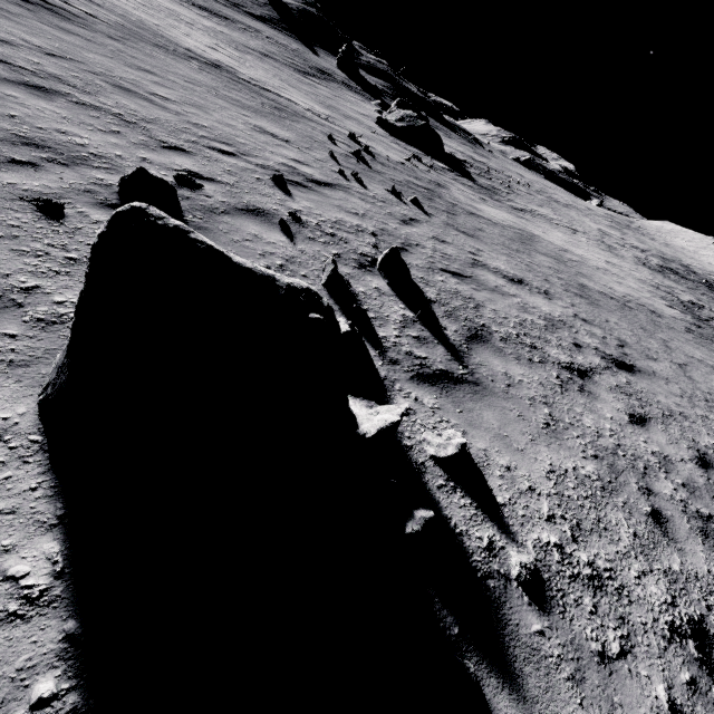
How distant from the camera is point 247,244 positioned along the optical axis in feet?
15.8

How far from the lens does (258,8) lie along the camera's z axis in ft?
190

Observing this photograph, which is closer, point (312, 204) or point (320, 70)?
point (312, 204)

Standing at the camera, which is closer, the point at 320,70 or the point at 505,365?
the point at 505,365

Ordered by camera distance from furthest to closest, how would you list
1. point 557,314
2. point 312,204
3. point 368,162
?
1. point 368,162
2. point 557,314
3. point 312,204

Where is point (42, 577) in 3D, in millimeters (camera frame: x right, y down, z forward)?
(-1417, 994, 1610)

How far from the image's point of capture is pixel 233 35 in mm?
34000

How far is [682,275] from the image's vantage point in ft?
107

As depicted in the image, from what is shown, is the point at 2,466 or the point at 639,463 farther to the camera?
the point at 639,463

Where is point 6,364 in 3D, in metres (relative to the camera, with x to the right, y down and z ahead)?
(-2.23, 0.05, 2.27)

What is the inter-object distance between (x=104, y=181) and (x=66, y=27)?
31.1ft

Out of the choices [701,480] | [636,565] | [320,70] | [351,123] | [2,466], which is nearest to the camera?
[2,466]

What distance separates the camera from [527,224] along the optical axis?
63.3 ft

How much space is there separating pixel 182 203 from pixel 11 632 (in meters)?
4.86

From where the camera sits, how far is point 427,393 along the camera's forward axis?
4000 millimetres

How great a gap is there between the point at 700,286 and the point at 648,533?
39.5 m

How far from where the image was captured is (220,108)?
32.6 ft

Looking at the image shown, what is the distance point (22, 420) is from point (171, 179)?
4567mm

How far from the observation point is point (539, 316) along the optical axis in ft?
25.8

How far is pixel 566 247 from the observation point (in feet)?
60.9

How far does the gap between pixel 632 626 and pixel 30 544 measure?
4.00 m

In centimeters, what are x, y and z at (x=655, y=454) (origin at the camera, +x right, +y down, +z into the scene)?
(431, 141, 516)

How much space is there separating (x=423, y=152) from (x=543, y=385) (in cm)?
2733
